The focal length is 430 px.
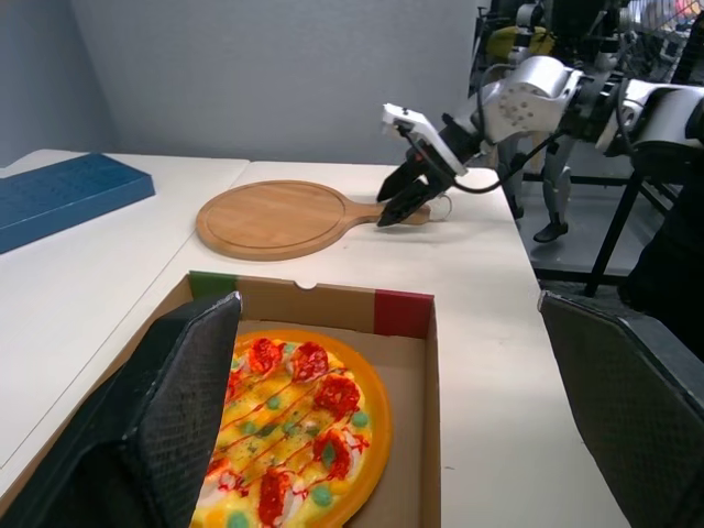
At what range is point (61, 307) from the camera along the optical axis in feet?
1.361

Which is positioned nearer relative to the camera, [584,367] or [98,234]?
[584,367]

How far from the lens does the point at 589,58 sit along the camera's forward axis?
1.343 ft

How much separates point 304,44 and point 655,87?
0.473m

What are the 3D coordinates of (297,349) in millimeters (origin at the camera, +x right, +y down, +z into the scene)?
(-45, 62, 332)

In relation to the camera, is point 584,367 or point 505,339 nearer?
point 584,367

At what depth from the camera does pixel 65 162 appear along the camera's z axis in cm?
63.4

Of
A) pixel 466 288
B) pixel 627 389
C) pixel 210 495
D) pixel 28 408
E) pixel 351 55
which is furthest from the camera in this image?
pixel 351 55

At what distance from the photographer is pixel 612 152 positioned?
406mm

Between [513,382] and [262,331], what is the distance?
207 mm

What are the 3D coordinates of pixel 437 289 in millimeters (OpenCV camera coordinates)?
(81, 22, 440)

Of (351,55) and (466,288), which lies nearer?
(466,288)

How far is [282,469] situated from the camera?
0.261 metres

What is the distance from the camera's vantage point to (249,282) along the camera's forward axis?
0.376m

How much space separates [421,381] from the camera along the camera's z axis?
0.341 m

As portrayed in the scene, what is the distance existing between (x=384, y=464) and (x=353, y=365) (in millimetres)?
80

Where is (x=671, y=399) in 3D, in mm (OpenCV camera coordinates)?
(45, 19, 62)

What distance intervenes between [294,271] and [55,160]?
52.6cm

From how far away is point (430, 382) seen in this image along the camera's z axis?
0.314 m

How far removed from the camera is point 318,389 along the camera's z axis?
0.307 m

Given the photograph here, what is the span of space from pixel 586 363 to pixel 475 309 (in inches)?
13.34

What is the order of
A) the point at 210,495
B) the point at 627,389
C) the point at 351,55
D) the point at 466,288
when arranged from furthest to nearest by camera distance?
the point at 351,55
the point at 466,288
the point at 210,495
the point at 627,389
